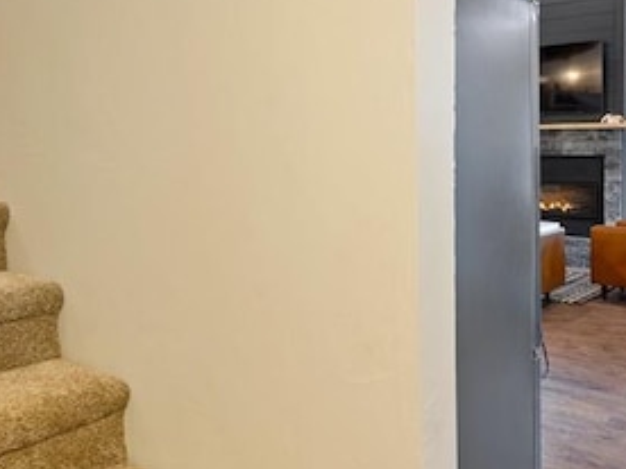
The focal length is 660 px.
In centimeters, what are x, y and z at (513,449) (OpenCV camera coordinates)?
(55, 57, 181)

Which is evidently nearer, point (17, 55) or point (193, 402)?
point (193, 402)

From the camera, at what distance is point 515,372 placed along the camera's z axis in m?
1.80

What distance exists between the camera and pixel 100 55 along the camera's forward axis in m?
1.65

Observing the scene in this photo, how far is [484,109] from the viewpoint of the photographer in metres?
1.52

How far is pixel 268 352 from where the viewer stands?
1387mm

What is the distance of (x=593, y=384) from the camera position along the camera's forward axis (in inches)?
145

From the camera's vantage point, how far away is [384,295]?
1.17m

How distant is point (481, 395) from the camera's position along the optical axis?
5.32 feet

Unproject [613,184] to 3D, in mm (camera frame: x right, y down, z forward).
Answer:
(3441, -576, 7230)

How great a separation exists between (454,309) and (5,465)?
101 cm

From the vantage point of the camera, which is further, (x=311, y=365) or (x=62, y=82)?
(x=62, y=82)

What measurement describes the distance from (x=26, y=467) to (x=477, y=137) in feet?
4.07

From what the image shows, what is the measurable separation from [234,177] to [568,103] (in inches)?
280

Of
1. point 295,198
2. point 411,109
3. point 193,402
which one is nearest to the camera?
point 411,109

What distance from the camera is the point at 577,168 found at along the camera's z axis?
7493mm

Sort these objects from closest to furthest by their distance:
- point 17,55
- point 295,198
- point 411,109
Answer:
point 411,109 → point 295,198 → point 17,55

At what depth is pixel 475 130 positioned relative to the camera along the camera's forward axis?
1483mm

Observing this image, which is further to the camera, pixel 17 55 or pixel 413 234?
pixel 17 55

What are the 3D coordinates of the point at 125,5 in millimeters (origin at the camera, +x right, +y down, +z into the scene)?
(-442, -551, 1564)

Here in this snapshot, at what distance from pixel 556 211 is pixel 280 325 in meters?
7.08

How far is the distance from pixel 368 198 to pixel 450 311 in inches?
10.3

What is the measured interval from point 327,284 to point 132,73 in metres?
0.72
